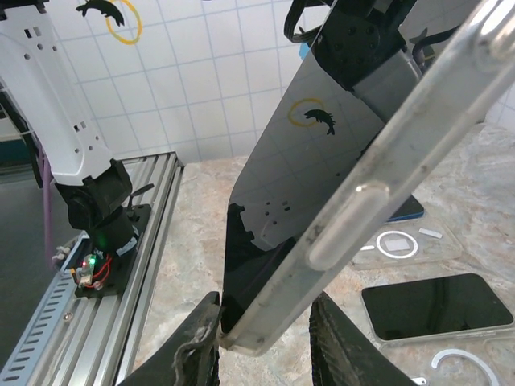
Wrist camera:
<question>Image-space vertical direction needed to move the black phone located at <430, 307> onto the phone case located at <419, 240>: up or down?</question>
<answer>up</answer>
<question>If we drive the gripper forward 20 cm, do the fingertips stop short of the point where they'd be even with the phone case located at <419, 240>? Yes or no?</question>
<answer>Yes.</answer>
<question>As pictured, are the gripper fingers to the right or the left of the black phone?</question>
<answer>left</answer>
